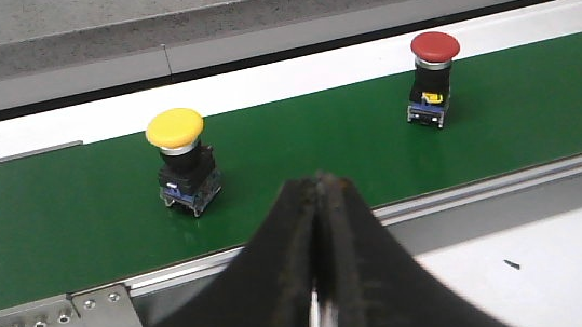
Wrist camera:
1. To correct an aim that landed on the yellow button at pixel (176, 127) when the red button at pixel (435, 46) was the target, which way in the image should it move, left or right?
right
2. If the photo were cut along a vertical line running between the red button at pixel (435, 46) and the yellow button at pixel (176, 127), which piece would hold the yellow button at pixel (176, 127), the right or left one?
left
